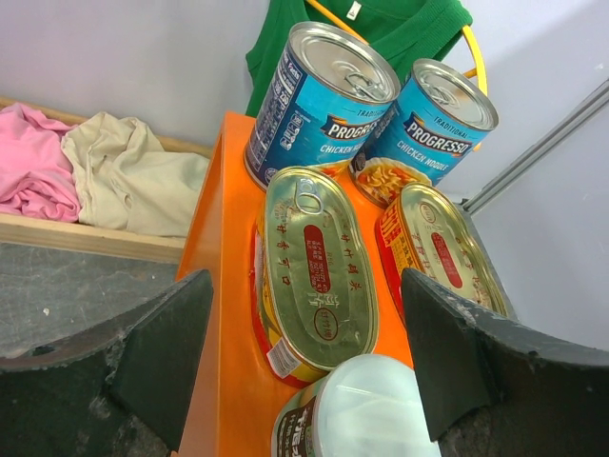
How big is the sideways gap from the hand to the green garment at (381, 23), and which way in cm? 8.2 cm right
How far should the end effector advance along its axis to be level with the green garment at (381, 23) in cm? 34.3 cm
